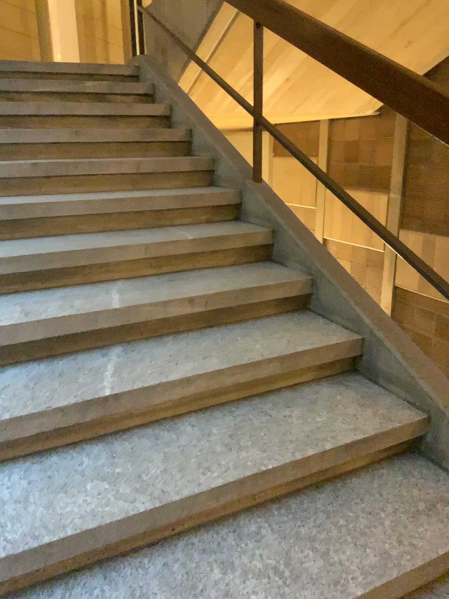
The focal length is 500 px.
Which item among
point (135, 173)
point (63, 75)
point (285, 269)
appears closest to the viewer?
point (285, 269)

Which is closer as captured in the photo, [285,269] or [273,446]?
[273,446]

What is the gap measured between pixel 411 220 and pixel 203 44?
104 inches

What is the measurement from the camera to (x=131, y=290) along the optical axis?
1.90m

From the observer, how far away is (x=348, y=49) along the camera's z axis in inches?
68.8

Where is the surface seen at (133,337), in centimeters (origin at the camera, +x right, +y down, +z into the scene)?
(-33, 16, 181)

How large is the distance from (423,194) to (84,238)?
364 centimetres

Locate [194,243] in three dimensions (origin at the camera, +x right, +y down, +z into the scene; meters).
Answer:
(-0.13, -0.21, 2.16)

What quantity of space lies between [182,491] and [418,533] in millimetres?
639

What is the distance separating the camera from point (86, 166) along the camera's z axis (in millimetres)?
2545

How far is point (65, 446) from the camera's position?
1.44 metres

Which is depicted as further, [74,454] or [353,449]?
[353,449]

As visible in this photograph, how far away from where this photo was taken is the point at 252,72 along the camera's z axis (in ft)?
9.27

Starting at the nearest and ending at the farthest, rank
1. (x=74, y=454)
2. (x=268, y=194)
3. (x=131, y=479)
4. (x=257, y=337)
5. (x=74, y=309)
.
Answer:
(x=131, y=479)
(x=74, y=454)
(x=74, y=309)
(x=257, y=337)
(x=268, y=194)

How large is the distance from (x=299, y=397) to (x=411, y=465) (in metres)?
0.41

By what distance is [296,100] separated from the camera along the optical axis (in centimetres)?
425

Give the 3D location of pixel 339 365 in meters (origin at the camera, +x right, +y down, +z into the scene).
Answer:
(0.43, 0.27, 1.85)

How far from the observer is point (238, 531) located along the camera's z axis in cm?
132

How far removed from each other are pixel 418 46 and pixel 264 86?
4.05 ft

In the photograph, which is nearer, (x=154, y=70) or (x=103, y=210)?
(x=103, y=210)

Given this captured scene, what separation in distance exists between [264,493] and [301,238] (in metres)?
1.12

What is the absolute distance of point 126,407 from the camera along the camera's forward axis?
58.9 inches

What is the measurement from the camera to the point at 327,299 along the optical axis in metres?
2.01
